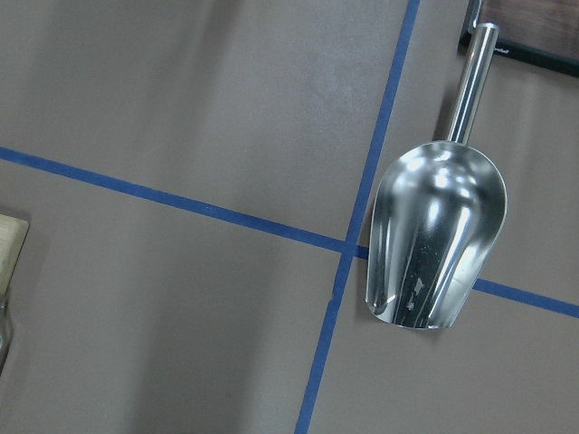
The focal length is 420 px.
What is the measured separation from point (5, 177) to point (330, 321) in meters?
0.295

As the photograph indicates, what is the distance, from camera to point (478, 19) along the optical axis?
1.181 ft

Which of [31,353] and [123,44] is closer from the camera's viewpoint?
[31,353]

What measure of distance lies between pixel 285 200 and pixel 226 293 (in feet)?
0.297

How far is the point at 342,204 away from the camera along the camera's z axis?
35.1 cm

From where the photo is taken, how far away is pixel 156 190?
0.350 m

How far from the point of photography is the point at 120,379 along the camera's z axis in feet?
1.087

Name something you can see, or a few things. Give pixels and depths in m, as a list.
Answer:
- metal scoop [434, 235]: 0.312 m

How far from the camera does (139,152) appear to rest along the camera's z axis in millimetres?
353

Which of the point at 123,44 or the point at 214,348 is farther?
the point at 123,44

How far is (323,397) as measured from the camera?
332mm

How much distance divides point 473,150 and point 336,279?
144 millimetres

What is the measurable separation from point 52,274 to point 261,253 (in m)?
0.171

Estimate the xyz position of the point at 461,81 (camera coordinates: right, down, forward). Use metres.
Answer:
(0.132, -0.103, 0.323)

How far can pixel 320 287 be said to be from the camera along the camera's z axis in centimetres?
34.3

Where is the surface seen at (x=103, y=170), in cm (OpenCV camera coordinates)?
(-15.7, -3.8, 35.1)

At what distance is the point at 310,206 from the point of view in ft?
1.149

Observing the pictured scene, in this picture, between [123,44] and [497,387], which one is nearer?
[497,387]
